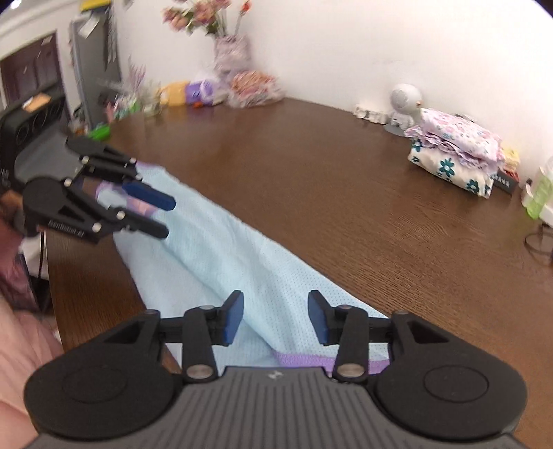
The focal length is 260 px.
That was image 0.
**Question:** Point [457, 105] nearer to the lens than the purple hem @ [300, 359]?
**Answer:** no

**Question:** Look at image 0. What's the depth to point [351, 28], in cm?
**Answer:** around 52.6 cm

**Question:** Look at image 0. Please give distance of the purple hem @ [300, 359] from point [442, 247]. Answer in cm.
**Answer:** around 22.1 cm

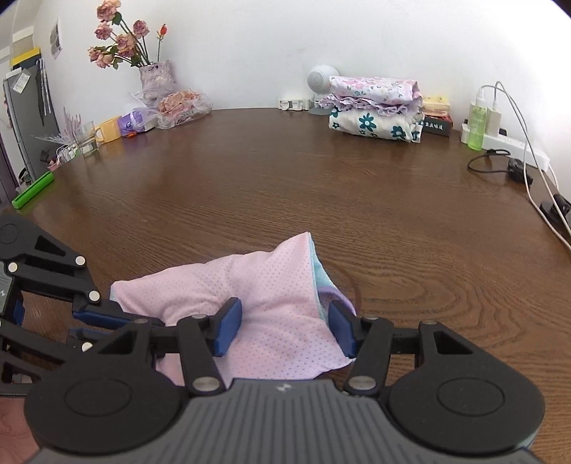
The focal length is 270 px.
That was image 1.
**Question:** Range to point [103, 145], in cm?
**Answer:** around 76.5 cm

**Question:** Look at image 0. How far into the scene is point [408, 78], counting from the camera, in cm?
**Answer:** around 50.5 cm

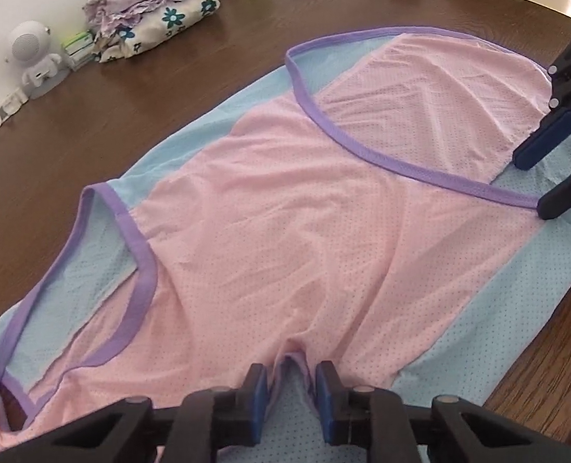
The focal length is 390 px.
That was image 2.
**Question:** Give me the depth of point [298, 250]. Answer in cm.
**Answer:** around 20.6 cm

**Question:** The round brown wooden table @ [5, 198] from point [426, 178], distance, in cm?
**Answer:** around 40.7 cm

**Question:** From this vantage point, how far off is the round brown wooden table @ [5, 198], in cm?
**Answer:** around 34.2 cm

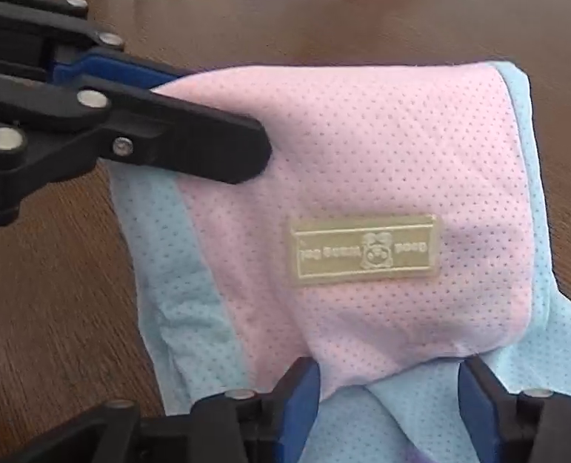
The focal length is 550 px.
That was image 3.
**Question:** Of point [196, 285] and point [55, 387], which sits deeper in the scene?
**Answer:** point [55, 387]

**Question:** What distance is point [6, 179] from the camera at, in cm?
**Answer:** around 9.8 cm

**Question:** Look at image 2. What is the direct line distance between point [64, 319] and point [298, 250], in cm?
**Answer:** around 15.4 cm

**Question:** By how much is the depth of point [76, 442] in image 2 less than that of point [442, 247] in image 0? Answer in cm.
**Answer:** 20.0 cm

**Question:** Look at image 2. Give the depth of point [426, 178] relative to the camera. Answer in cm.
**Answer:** around 22.2 cm

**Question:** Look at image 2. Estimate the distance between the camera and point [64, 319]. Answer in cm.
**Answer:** around 21.4 cm

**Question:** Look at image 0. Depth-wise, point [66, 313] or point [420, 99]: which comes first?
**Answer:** point [66, 313]

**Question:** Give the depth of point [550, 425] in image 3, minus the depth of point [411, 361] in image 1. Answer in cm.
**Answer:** -5.5 cm

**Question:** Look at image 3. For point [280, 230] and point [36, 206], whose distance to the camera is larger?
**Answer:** point [36, 206]

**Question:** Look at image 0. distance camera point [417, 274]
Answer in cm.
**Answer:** around 24.1 cm

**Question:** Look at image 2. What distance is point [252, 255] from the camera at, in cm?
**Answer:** around 21.1 cm

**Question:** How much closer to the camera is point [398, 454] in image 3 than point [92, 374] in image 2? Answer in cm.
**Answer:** 3.7 cm

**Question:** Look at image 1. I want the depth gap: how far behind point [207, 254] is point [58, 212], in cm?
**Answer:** around 13.8 cm

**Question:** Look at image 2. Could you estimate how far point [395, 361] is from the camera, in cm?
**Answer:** around 15.5 cm

